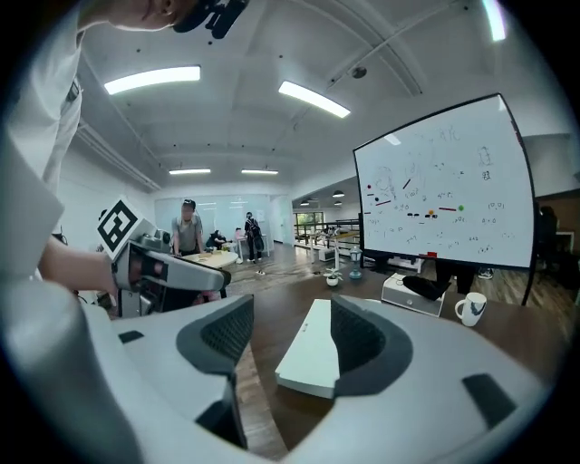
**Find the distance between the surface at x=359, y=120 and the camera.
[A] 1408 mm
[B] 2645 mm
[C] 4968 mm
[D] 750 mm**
B

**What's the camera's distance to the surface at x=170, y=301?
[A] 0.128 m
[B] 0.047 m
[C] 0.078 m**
A

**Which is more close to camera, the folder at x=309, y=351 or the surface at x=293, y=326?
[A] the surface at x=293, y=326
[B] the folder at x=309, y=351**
B

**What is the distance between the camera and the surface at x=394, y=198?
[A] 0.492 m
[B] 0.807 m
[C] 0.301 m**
B

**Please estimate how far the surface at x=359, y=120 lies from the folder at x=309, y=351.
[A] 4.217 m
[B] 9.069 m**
A

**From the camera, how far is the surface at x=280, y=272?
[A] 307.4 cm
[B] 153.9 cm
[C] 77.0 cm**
A

